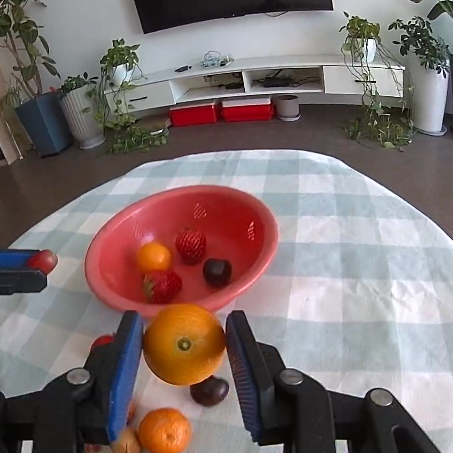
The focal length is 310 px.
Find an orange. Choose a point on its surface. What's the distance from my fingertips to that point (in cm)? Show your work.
Where the fingertips would meet: pixel (185, 325), depth ≈ 12.9 cm
Orange: pixel (185, 340), depth ≈ 10.9 cm
Ahead = object depth − fingertip depth = 10.9 − 12.9 = -2.0 cm
Right of the fingertips ≈ 0.0 cm
Down from the fingertips ≈ 0.0 cm
Total distance = √(ahead² + right² + down²) = √((-2.0)² + 0.0² + 0.0²) = 2.0 cm
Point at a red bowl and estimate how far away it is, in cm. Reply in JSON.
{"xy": [238, 224], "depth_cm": 34.3}
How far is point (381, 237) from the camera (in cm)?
30.8
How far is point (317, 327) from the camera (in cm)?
24.8
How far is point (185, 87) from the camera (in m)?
2.047
